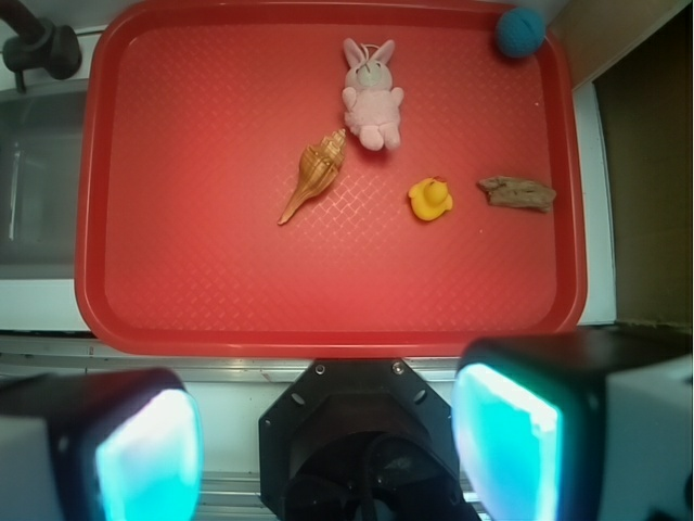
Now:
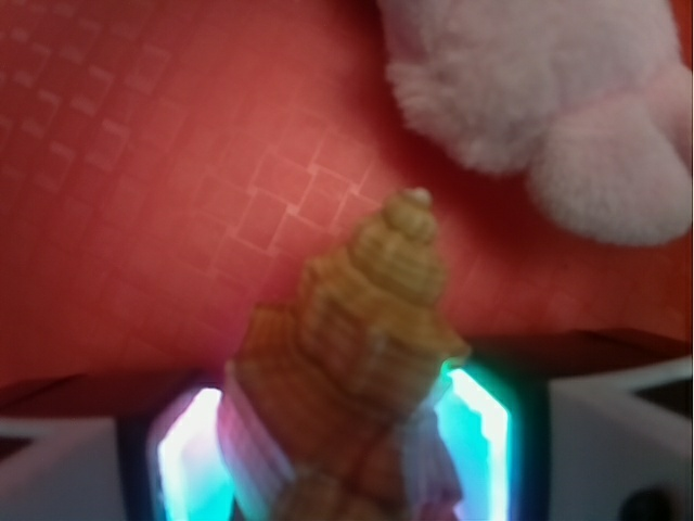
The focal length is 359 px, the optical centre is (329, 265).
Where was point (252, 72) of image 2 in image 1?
[322, 108]
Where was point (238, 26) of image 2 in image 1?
[323, 98]
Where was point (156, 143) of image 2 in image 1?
[296, 115]
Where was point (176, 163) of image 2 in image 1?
[299, 121]
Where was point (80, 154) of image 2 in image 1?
[278, 111]
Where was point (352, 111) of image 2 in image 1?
[340, 124]
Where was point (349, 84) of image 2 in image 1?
[342, 118]
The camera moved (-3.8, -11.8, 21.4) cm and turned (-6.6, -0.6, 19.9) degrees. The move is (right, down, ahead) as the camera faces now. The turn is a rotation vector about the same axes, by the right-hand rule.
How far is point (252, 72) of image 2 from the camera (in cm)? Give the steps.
Same point in image 1: (322, 108)
Lens distortion: small
Corrected for the turn = (322, 108) rotated by (6.6, 0.6, -19.9) degrees = (262, 69)
Parallax in x = 262 - 252 = 10 px
Pixels from centre = 262 - 329 = -67 px
Depth = (focal length × move right - pixels from centre × move ahead) / parallax = (359 × (-3.8) - (-67) × 21.4) / 10 = (-1364.2 - (-1433.8)) / 10 = 69.6 / 10 = 7.0 cm
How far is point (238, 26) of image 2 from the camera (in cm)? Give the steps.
Same point in image 1: (323, 98)
Lens distortion: too large to triangulate
Estimated depth ≈ 6.5 cm
